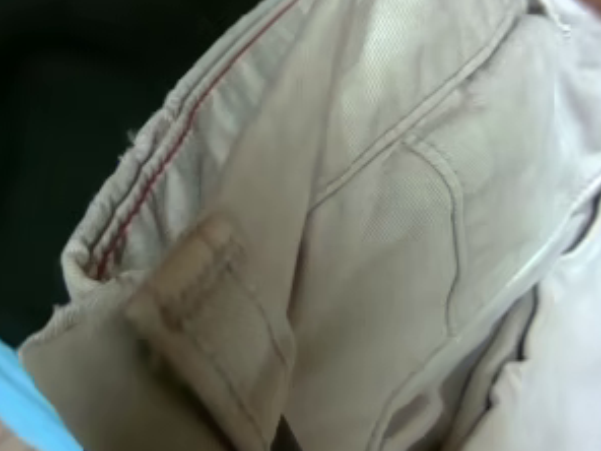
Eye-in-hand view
Going straight from the surface at column 110, row 94 to the surface at column 21, row 19 covers 4.3 cm.
Along the camera's viewing axis, the surface at column 143, row 39 is 24.1 cm out.
In camera coordinates, the surface at column 45, row 240 has a depth of 24.3 cm.
The surface at column 61, row 3 has a depth from the camera of 23.1 cm.
